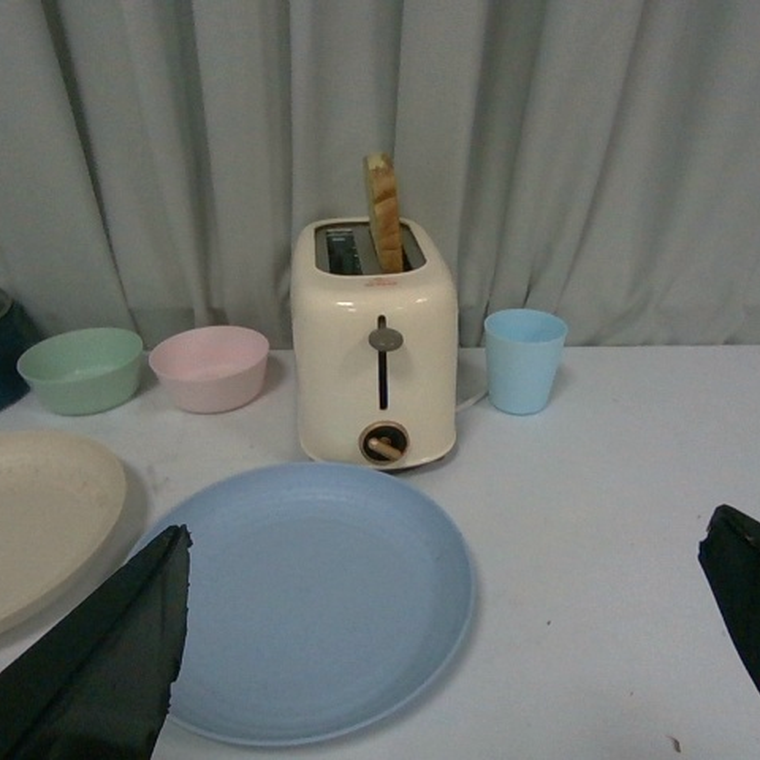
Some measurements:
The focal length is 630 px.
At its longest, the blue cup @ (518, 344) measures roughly 10.5 cm.
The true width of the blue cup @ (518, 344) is 6.7 cm.
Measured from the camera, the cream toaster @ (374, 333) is 45.4 cm away.
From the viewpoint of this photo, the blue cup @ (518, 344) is 57.5 cm away.
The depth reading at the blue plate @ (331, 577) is 43.3 cm.
